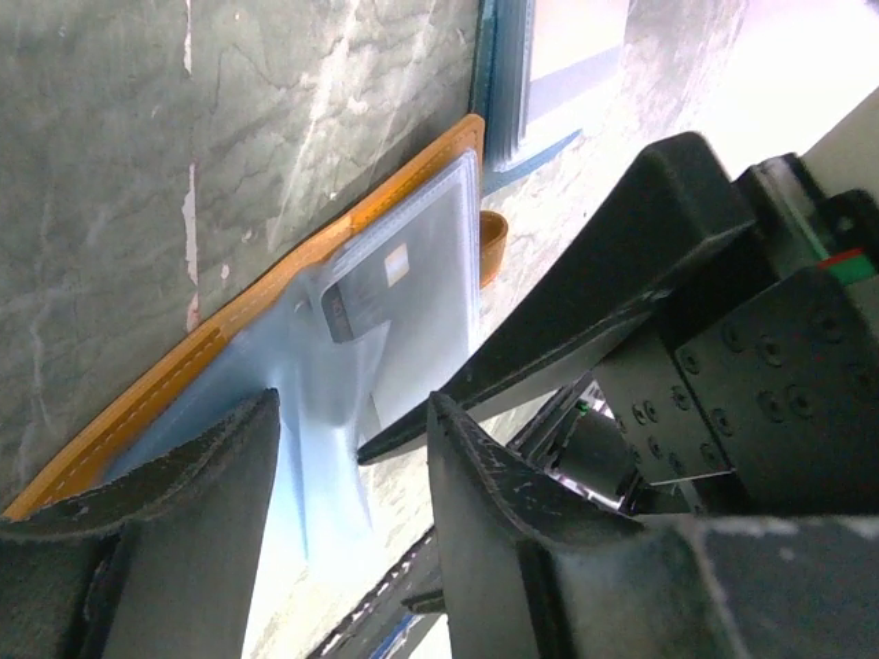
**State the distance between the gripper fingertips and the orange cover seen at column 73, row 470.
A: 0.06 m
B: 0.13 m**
A

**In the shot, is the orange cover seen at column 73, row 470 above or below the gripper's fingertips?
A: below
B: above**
A

